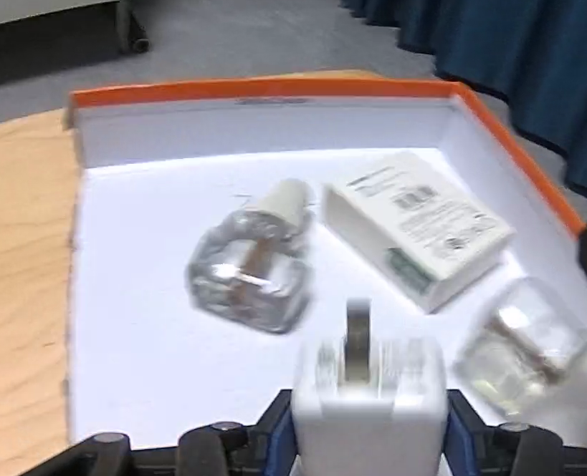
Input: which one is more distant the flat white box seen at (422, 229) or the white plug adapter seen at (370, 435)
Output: the flat white box
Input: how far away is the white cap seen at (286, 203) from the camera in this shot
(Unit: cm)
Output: 24.3cm
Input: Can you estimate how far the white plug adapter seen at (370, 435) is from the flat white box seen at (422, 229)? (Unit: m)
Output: 0.133m
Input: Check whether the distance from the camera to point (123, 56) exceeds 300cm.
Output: no
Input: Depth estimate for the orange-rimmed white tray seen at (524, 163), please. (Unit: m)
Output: 0.263m
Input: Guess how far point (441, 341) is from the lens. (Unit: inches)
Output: 8.8in
